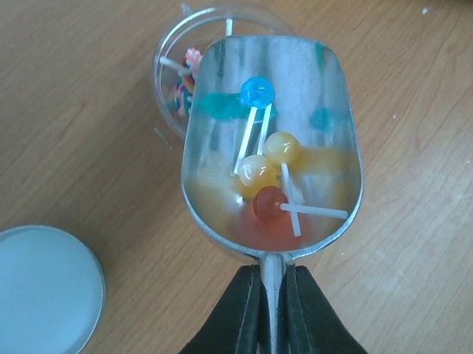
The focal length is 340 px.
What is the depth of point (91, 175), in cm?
21.8
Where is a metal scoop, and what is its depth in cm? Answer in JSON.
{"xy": [310, 107], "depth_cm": 13.0}
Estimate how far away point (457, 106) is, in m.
0.253
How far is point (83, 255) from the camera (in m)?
0.204
